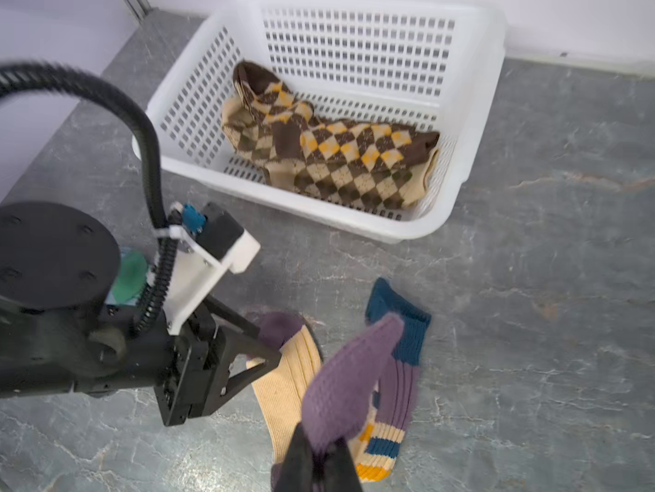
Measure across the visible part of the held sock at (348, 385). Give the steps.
True span ≈ 1.5 cm
Opposite edges: (319, 373), (368, 394)
Apparent span = √((368 − 319)² + (394 − 373)²) = 53 px
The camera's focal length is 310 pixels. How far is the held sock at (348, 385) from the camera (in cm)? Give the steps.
Distance = focal length × true span ÷ apparent span = 310 × 1.5 ÷ 53 = 8.8 cm
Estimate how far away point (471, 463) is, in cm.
27.2
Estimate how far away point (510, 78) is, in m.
0.405
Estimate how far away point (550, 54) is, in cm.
40.5
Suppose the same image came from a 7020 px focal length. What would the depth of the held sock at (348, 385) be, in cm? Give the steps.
Distance = focal length × true span ÷ apparent span = 7020 × 1.5 ÷ 53 = 198.7 cm
